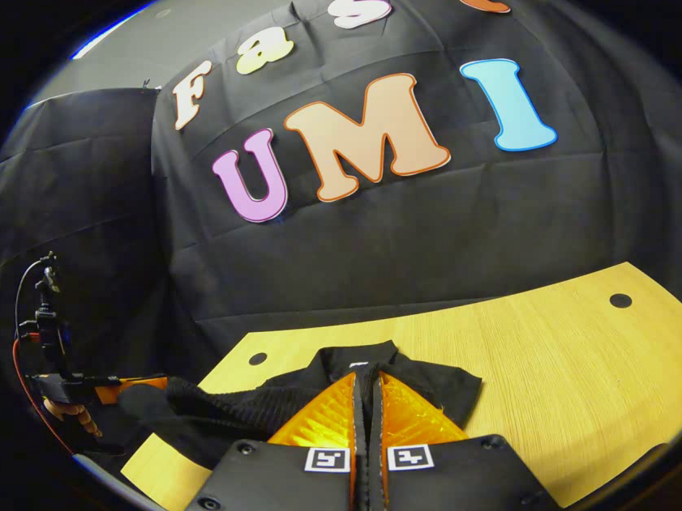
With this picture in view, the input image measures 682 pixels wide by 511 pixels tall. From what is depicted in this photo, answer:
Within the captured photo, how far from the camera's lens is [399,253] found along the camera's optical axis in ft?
2.23

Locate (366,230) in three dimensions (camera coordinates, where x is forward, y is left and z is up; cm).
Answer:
(69.5, -6.7, 7.6)

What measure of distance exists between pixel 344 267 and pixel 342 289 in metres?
0.08

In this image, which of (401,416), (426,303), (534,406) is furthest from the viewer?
(426,303)

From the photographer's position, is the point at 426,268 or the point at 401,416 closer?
the point at 401,416

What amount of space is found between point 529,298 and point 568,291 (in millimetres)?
97

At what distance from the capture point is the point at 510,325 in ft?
1.31

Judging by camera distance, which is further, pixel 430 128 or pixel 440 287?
pixel 440 287

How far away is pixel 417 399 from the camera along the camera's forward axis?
101mm

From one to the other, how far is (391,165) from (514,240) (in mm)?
361

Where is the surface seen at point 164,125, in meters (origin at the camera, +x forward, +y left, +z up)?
(0.710, 0.656, 0.565)

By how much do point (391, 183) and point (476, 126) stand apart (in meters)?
0.27

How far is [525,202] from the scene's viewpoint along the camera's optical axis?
50.8cm

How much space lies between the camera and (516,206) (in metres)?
0.52

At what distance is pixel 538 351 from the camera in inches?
12.10

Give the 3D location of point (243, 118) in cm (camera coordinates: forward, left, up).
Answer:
(68.7, 30.3, 48.5)

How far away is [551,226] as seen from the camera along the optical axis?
491 millimetres

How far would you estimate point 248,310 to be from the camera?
3.093 ft

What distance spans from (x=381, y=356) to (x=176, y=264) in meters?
0.89

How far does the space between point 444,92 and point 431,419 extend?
70.0cm

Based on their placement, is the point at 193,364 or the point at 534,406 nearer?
the point at 534,406

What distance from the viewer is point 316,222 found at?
0.74 metres

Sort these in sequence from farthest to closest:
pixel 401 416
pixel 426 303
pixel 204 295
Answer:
pixel 204 295 → pixel 426 303 → pixel 401 416
